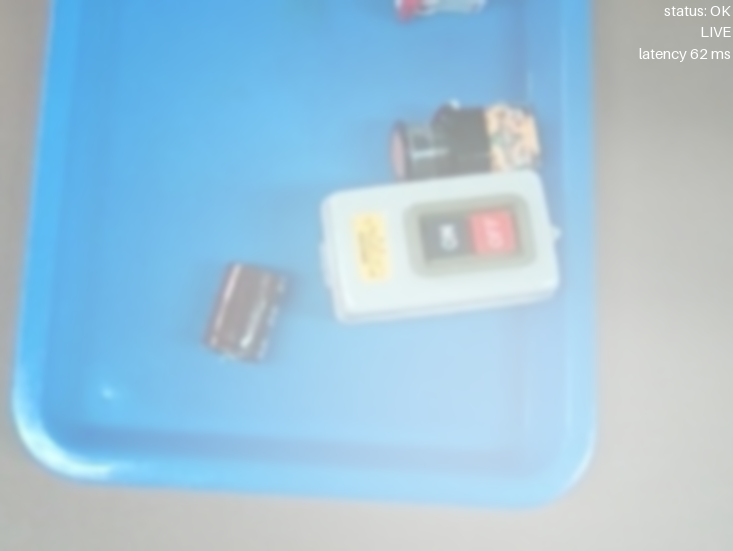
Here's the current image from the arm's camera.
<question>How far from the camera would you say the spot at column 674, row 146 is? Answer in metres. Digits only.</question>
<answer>0.568</answer>
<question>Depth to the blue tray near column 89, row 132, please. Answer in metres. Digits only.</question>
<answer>0.531</answer>
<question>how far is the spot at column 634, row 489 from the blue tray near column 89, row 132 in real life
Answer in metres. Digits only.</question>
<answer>0.311</answer>
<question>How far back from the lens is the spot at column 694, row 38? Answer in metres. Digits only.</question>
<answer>0.577</answer>
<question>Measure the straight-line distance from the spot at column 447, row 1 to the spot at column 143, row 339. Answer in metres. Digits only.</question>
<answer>0.226</answer>
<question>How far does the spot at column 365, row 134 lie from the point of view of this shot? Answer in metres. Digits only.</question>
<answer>0.554</answer>
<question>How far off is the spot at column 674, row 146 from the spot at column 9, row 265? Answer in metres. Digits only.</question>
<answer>0.337</answer>
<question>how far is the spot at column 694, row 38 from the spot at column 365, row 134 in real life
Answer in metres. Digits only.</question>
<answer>0.179</answer>
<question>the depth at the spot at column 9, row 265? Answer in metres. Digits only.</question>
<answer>0.528</answer>
